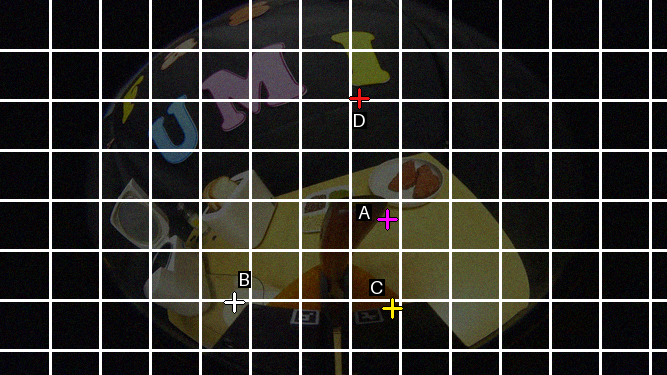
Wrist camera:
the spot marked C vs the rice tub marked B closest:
spot marked C
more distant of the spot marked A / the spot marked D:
spot marked D
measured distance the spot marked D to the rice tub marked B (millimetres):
771
